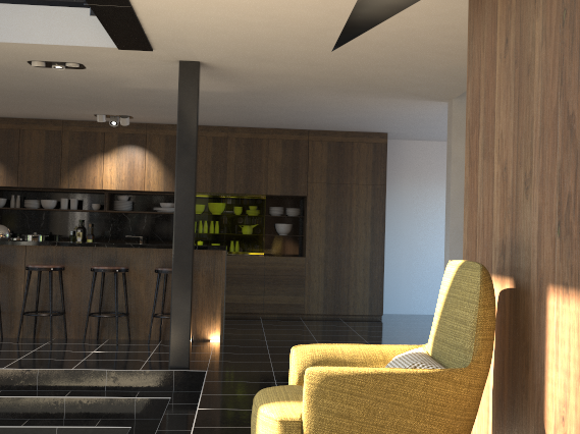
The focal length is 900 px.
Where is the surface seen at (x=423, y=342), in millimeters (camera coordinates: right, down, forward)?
(1513, 1424, 10188)

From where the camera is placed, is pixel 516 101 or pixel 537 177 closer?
pixel 537 177

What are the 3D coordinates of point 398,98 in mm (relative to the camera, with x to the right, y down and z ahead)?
(1172, -1288, 9728)

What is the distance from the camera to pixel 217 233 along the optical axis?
43.6 feet

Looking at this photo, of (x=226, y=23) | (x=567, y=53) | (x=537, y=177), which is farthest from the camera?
(x=226, y=23)

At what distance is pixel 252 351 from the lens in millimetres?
9112

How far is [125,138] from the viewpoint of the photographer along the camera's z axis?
505 inches

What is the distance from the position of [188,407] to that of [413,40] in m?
3.33

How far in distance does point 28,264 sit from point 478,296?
716cm

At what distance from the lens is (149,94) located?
10.1 metres

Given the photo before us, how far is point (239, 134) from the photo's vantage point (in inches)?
508

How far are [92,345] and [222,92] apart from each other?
9.75ft

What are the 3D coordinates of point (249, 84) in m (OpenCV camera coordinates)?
(-0.41, -1.34, 9.14)

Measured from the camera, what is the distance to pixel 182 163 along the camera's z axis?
7987 millimetres

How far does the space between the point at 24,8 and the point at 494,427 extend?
208 inches

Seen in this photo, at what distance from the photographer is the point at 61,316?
989 centimetres

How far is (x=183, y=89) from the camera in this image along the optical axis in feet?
26.2

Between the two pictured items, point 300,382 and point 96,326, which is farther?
point 96,326

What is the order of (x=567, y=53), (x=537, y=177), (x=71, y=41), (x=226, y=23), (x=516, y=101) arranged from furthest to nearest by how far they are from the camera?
(x=71, y=41)
(x=226, y=23)
(x=516, y=101)
(x=537, y=177)
(x=567, y=53)

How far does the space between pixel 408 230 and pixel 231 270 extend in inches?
114

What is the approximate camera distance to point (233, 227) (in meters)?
13.3

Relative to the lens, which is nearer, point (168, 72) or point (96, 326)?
point (168, 72)

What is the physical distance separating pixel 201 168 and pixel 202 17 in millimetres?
6570
